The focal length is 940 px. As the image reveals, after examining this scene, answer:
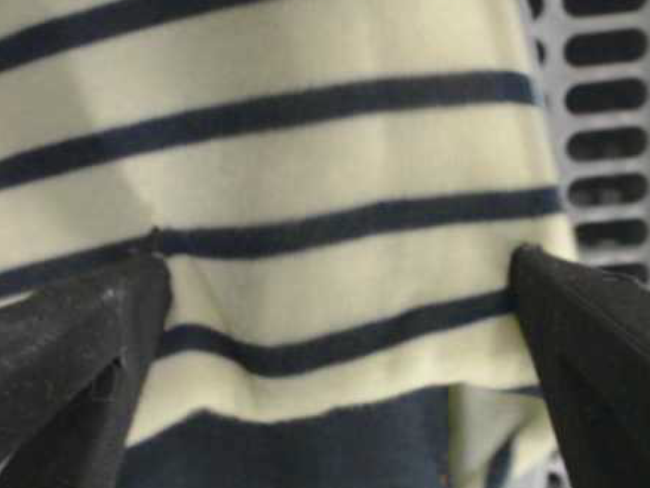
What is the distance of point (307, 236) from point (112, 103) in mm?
38

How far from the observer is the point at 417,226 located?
14.6 centimetres

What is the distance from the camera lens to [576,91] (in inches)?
11.22

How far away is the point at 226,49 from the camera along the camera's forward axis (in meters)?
0.144

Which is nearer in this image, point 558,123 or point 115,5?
point 115,5

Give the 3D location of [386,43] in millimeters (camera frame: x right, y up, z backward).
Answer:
(9, 30, -142)

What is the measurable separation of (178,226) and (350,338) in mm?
33

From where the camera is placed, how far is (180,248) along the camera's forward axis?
0.509ft

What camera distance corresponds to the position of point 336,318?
14.6 centimetres

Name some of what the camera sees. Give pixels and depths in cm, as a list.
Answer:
- slipper (257, 149): 14.5 cm

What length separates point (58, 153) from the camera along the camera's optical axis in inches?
6.10

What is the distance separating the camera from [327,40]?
141mm

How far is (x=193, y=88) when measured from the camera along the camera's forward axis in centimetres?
14.6

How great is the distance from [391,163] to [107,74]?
4.7 cm

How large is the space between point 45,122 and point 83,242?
2.2 centimetres

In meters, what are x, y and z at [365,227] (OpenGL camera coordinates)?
(0.006, 0.003, -0.145)

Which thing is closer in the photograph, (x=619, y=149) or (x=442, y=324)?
(x=442, y=324)
